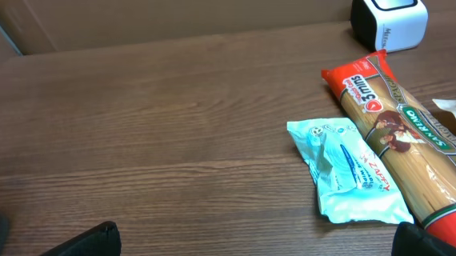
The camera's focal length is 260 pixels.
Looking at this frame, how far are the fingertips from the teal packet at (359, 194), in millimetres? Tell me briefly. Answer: Right now, the teal packet at (359, 194) is 171 millimetres from the gripper tips.
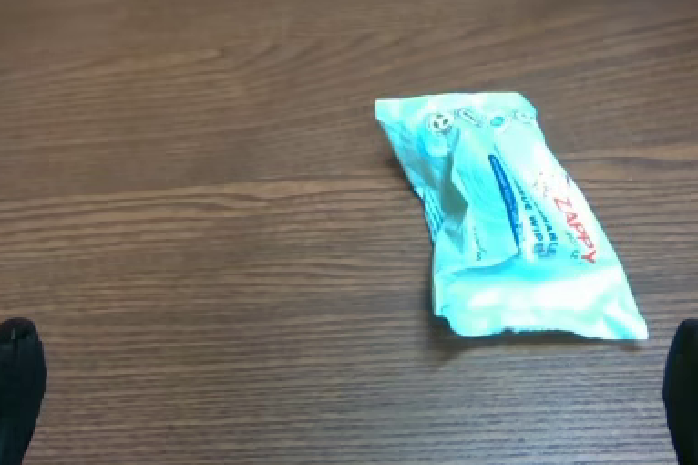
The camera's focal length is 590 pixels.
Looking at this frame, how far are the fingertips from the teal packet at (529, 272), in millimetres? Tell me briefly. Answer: Right now, the teal packet at (529, 272) is 159 millimetres from the gripper tips.
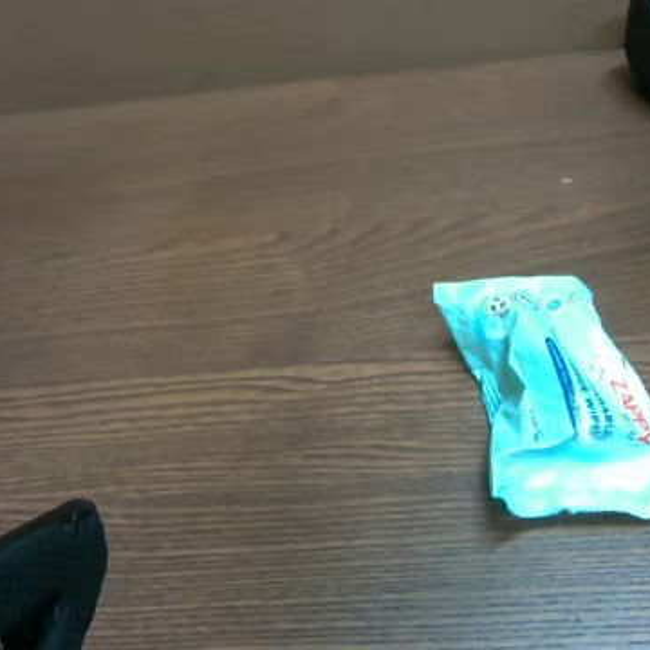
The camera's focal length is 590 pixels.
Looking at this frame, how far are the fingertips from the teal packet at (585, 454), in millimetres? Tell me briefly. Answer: Right now, the teal packet at (585, 454) is 159 millimetres from the gripper tips.
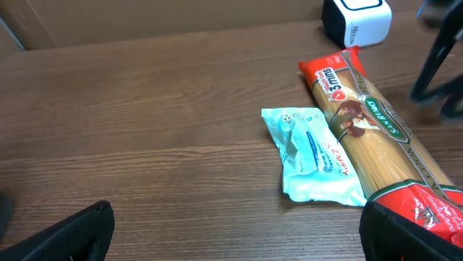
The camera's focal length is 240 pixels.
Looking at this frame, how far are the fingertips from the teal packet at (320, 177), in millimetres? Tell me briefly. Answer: Right now, the teal packet at (320, 177) is 164 millimetres from the gripper tips.
